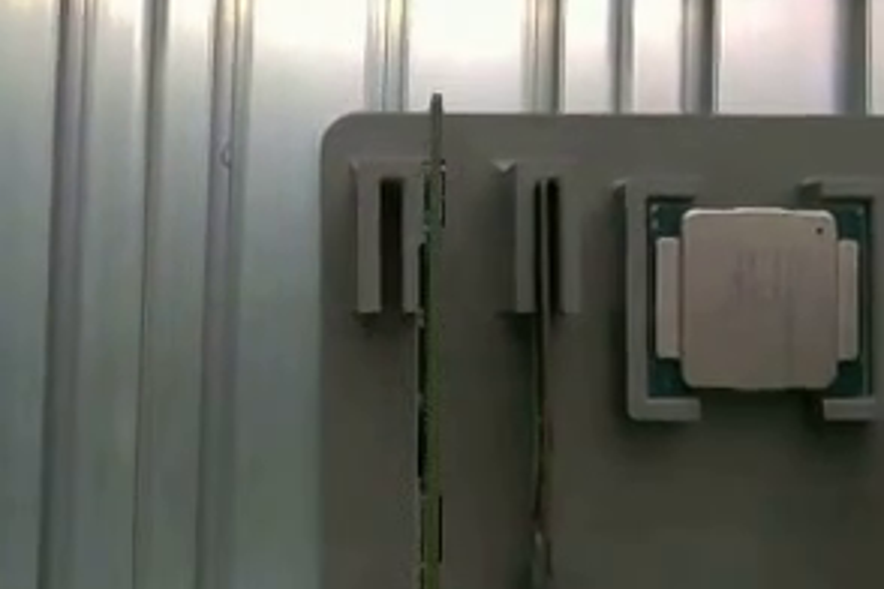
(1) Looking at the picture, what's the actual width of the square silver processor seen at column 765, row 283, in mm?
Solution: 39
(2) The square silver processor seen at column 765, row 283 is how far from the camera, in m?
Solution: 0.280
